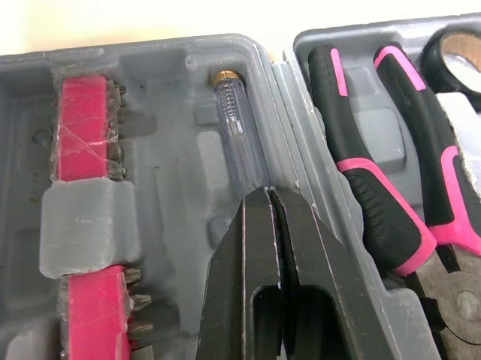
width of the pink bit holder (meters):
0.018
